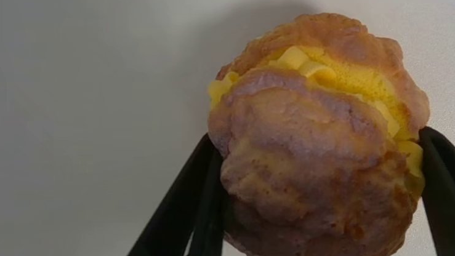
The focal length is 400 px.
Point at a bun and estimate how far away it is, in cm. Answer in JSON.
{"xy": [318, 149], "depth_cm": 8.7}
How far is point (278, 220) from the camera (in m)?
0.09
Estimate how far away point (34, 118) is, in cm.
16.3
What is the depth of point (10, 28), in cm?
15.6
